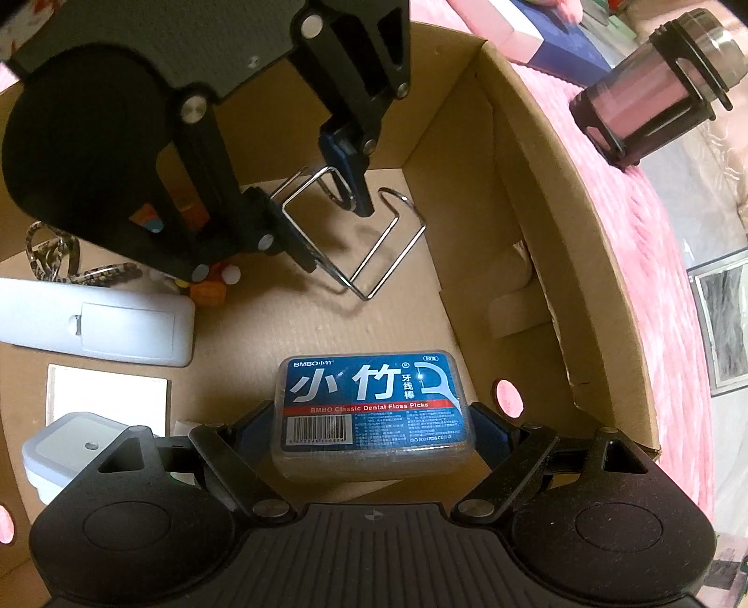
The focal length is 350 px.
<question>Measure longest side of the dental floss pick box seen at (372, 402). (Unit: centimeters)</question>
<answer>6.7 centimeters, roughly.</answer>
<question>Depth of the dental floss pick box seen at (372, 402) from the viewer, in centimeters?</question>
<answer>Around 11.4 centimeters.</answer>
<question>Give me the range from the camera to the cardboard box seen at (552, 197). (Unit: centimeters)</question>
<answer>About 11.4 centimeters from the camera.</answer>
